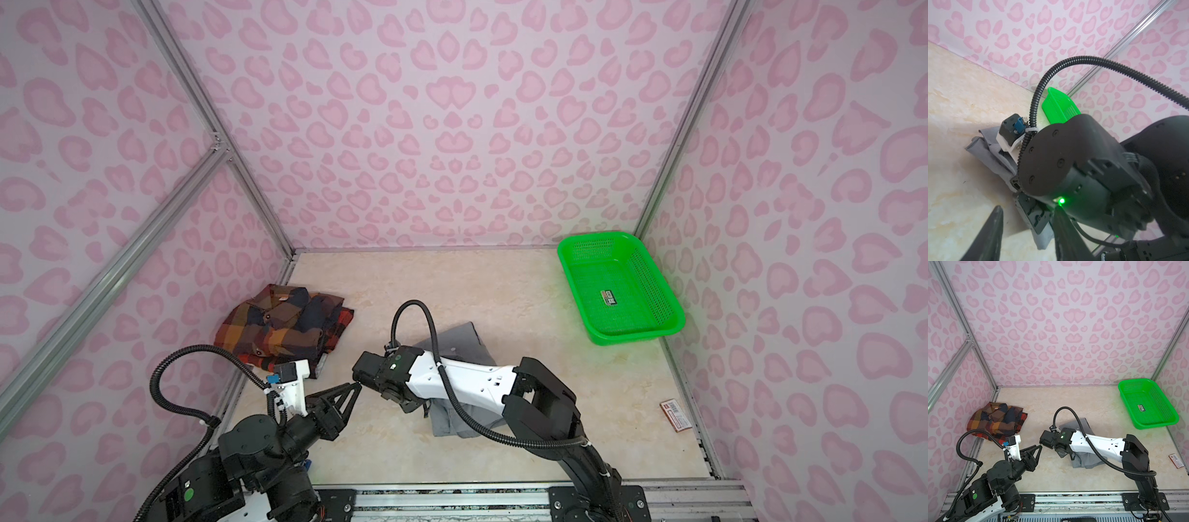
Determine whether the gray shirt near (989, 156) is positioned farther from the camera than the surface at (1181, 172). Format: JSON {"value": true}
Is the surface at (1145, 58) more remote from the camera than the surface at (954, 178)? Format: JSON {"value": true}
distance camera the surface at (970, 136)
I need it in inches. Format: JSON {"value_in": 14.0}
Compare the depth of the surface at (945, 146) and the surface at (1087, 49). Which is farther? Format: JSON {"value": "surface at (1087, 49)"}
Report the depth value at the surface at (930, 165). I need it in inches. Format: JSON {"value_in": 9.7}
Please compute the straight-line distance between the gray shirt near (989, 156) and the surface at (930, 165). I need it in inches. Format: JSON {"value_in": 4.6}
